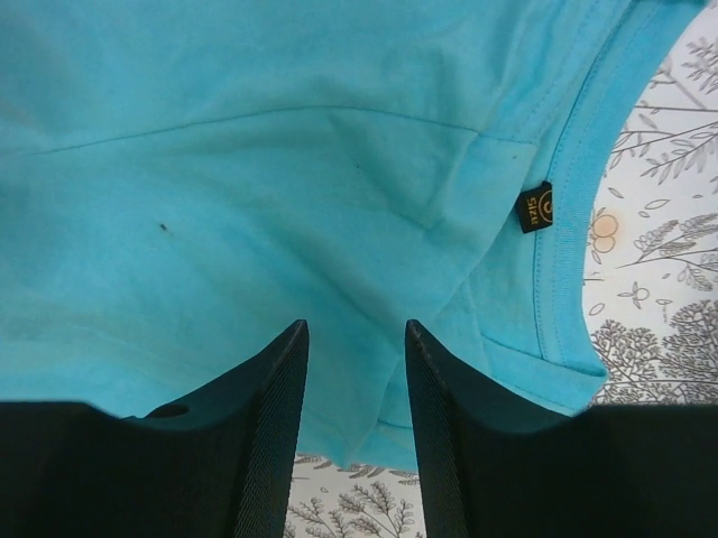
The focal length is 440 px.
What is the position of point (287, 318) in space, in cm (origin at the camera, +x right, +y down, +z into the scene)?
(-3.1, 2.0, 19.2)

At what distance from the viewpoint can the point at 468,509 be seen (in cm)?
6.4

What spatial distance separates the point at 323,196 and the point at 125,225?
81mm

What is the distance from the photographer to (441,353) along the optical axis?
11.1 centimetres

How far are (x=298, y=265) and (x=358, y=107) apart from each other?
0.219 feet

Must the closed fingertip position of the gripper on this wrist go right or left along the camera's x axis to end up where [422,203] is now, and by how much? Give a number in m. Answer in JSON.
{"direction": "right", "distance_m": 0.025}

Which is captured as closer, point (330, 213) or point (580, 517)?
point (580, 517)

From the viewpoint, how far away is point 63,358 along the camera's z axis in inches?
8.09

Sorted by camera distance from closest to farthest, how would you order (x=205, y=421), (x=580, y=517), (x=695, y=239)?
1. (x=580, y=517)
2. (x=205, y=421)
3. (x=695, y=239)

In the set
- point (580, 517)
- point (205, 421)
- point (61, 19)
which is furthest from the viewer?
point (61, 19)

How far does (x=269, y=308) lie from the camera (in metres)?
0.190

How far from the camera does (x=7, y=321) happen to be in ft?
0.620

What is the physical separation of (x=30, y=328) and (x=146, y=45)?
13.1cm

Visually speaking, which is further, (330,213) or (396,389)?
(396,389)

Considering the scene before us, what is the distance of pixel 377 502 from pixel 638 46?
0.776 feet

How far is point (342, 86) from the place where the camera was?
0.526ft

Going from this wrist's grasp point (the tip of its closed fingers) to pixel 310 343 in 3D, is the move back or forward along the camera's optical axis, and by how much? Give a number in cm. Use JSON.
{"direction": "forward", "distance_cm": 4.6}

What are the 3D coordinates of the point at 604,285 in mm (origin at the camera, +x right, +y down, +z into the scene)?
(108, 5, 192)

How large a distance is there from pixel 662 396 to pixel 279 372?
0.650ft

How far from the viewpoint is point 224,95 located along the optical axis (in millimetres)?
164

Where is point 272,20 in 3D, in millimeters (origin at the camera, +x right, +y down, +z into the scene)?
(-31, -91, 157)

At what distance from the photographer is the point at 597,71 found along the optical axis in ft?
0.546

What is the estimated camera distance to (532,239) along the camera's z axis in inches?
7.17

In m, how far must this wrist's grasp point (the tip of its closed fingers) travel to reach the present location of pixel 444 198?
0.058

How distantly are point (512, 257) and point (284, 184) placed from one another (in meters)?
0.099

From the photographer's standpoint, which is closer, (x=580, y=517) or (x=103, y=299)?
(x=580, y=517)

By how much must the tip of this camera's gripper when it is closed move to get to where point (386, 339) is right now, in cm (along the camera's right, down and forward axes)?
(1.3, 0.9, 4.4)
